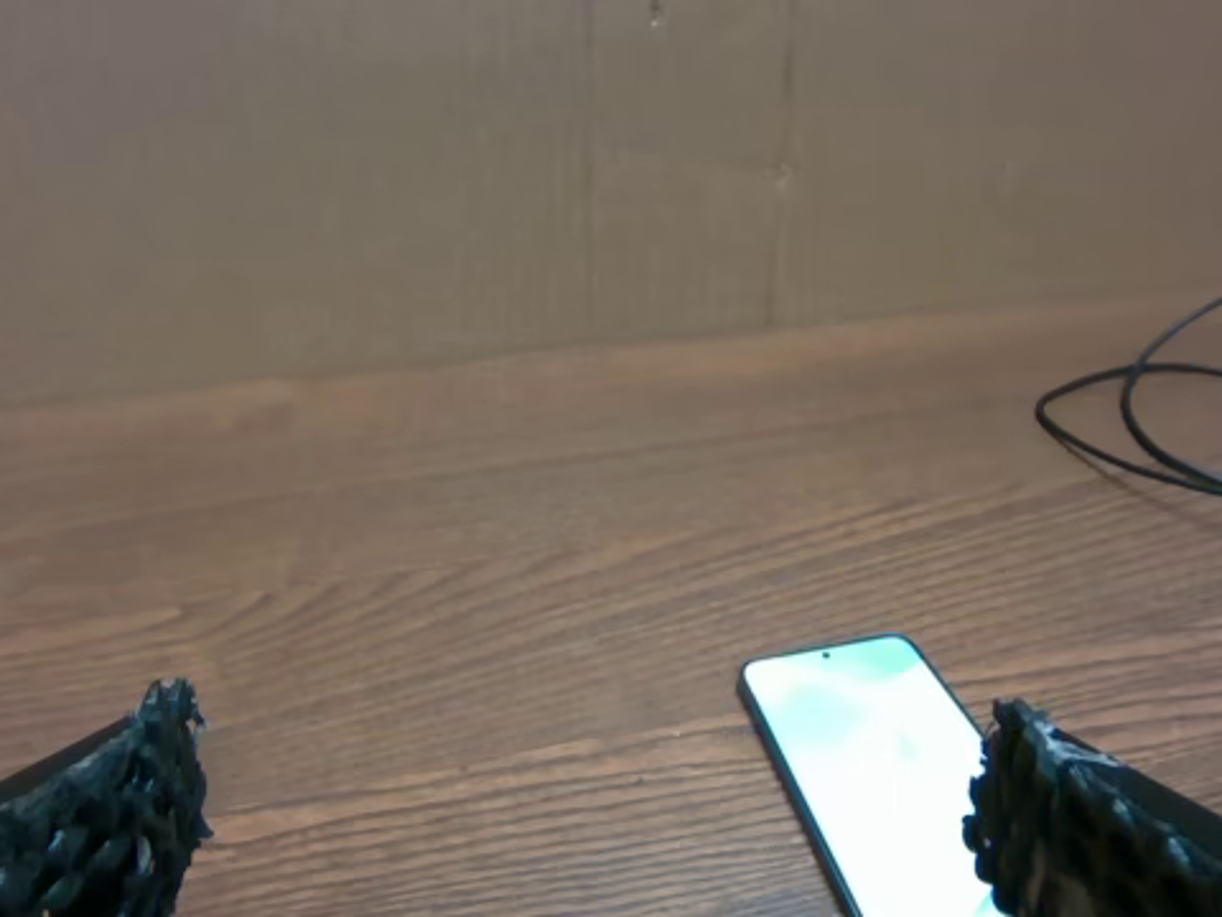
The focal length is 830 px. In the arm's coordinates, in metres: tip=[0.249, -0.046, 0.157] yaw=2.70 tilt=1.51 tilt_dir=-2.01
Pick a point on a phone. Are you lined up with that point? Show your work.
Phone: at (866, 727)
Going straight down, the gripper lands: below the picture
Offset right in the picture ~ 0.097 m
Offset up in the picture ~ 0.148 m
Picture right, in the arm's axes = (cos(yaw), sin(yaw)) = (cos(2.70), sin(2.70)) = (-0.904, 0.427)
Picture up, in the arm's axes = (-sin(yaw), cos(yaw)) = (-0.427, -0.904)
Move = offset right * picture right + offset up * picture up = 0.097 * (-0.904, 0.427) + 0.148 * (-0.427, -0.904) = (-0.151, -0.092) m
New position = tip + move = (0.249, -0.046) + (-0.151, -0.092) = (0.098, -0.138) m
Distance to move = sqrt((-0.151)**2 + (-0.092)**2) = 0.177 m
Lined up (within 0.02 m)? 0.177 >= 0.02, so no
